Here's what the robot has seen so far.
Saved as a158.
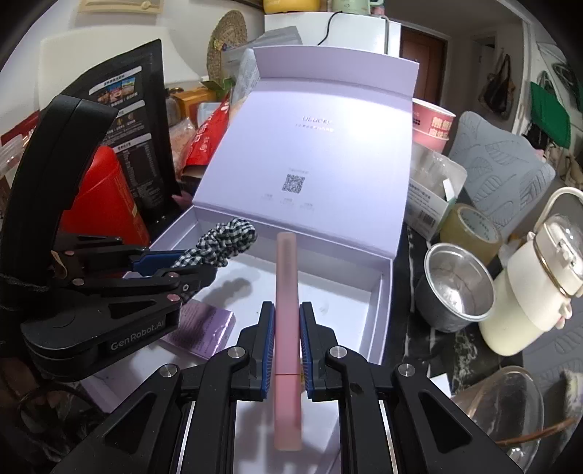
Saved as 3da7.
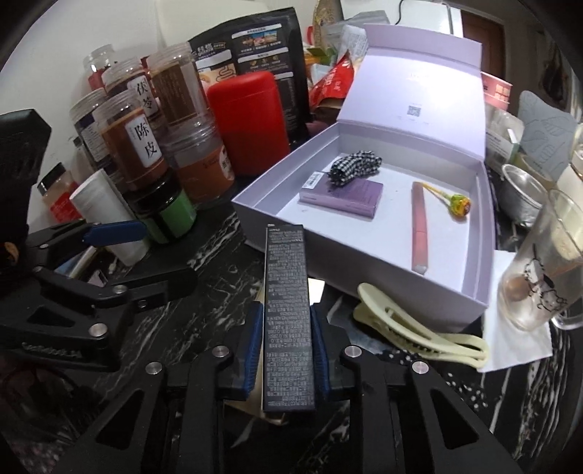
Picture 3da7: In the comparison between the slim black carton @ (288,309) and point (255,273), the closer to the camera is the slim black carton @ (288,309).
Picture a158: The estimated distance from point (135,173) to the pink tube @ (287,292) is 10.9 in.
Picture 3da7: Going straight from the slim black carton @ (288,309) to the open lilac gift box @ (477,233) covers 7.9 in.
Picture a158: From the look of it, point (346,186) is 8.0 in from the camera.
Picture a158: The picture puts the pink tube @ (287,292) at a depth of 4.7 in.
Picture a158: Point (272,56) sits 9.0 in from the camera.
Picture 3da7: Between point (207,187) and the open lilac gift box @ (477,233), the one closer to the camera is the open lilac gift box @ (477,233).
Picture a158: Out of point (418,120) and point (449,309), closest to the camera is point (449,309).
